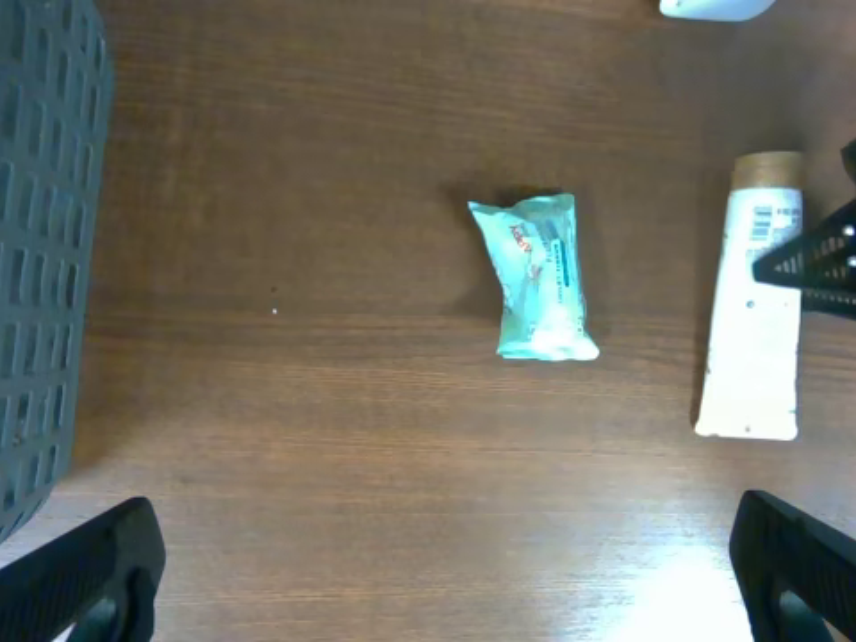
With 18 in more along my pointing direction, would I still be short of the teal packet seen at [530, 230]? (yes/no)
no
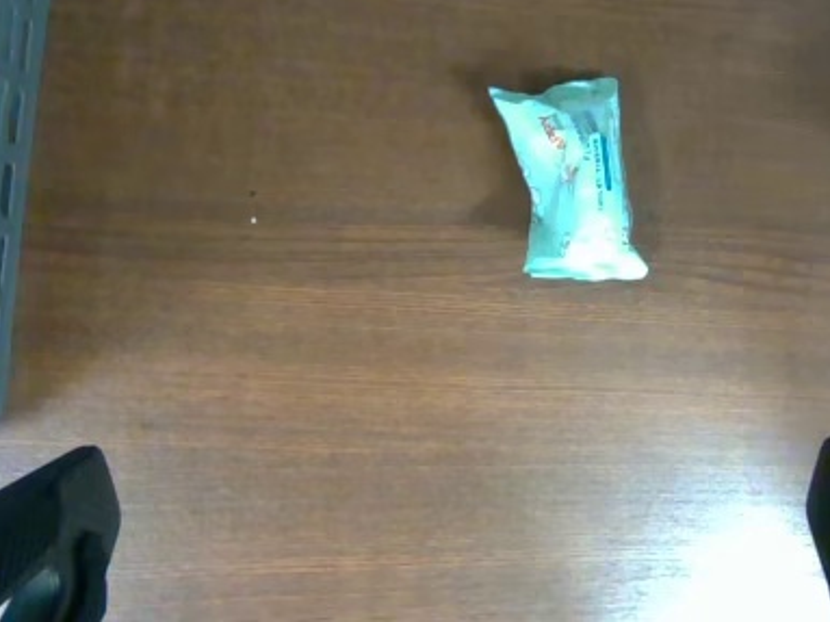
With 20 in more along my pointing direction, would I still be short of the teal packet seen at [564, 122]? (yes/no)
no
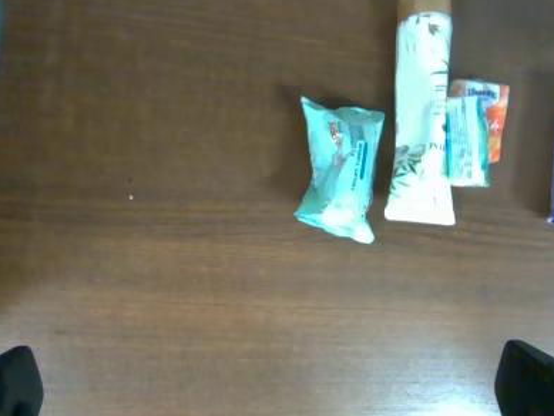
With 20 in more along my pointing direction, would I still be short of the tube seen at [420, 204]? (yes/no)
no
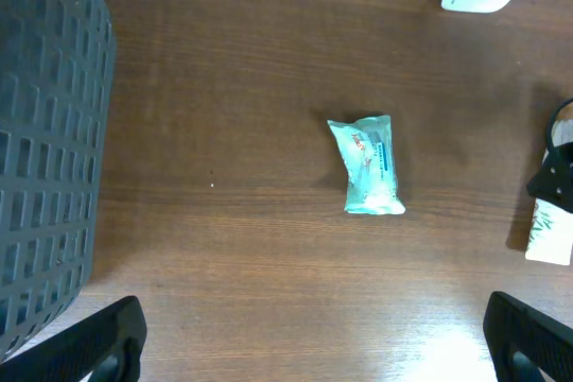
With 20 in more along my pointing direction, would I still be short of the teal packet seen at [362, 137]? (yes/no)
no
